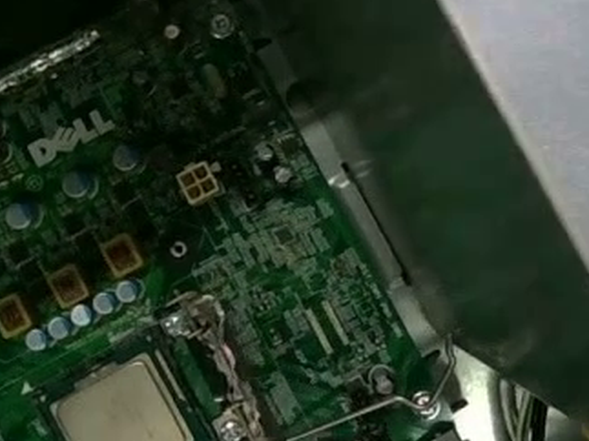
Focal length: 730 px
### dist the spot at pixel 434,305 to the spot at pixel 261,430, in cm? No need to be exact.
6

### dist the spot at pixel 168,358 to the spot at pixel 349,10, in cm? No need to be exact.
13

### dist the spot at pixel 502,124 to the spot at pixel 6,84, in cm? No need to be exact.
18

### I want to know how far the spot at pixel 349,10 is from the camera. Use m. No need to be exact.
0.13

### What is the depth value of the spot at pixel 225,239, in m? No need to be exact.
0.22

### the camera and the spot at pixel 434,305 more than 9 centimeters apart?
yes

